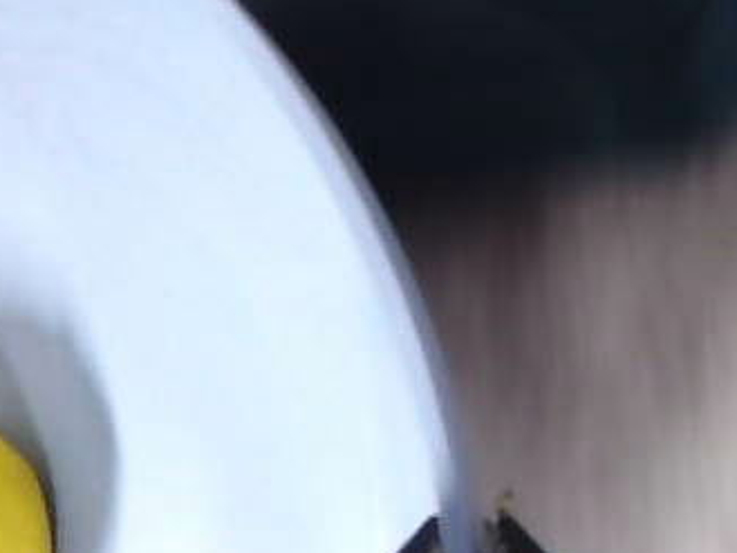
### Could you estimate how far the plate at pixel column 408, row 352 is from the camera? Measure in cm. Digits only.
14

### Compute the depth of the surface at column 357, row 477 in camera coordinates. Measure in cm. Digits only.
15

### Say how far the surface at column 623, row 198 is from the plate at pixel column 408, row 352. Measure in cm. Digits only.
6

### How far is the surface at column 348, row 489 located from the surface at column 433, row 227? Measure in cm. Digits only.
6

